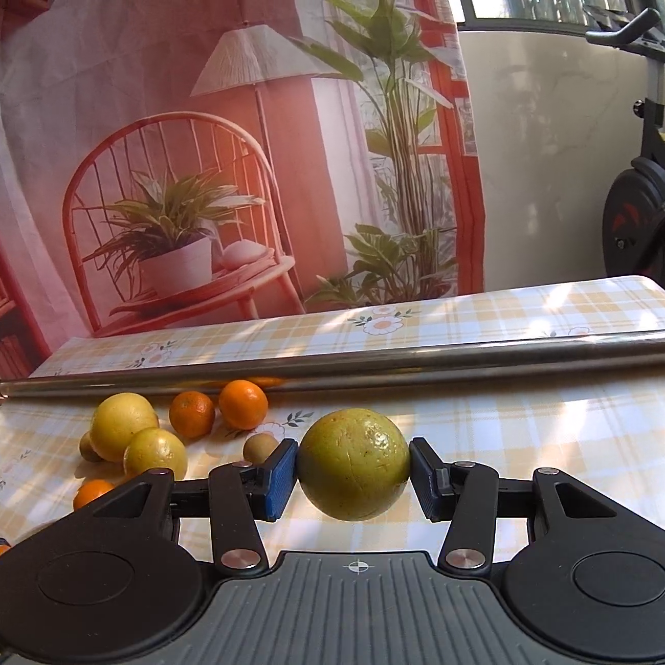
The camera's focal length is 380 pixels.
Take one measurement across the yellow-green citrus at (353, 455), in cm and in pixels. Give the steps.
True size ≈ 4.0 cm
Endpoints: (353, 408), (353, 521)
Size in the image = 521 − 408 = 113 px
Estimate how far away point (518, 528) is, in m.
0.162
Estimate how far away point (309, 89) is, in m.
0.575
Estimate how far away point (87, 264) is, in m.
0.550
